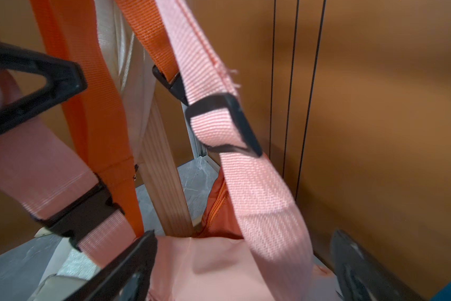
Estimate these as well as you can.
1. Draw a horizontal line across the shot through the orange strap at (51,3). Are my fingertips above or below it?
below
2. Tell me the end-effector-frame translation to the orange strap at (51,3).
left by 11.5 cm / up by 10.8 cm / forward by 6.3 cm
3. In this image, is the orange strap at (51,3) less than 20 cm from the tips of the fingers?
yes
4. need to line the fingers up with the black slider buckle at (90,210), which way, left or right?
left
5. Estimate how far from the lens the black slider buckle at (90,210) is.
14.1 cm
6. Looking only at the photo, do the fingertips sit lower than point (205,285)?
no
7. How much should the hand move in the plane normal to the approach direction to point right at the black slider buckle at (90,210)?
left by 12.4 cm / down by 2.3 cm
